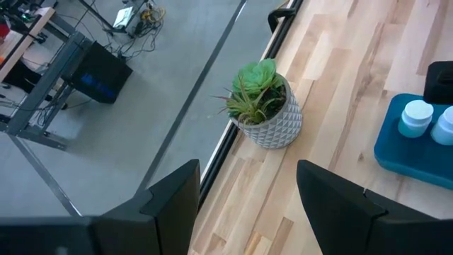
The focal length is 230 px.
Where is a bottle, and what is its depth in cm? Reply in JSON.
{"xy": [415, 119], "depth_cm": 36.2}
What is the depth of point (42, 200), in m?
2.380
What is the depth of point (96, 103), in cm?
267.6
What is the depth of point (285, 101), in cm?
41.8
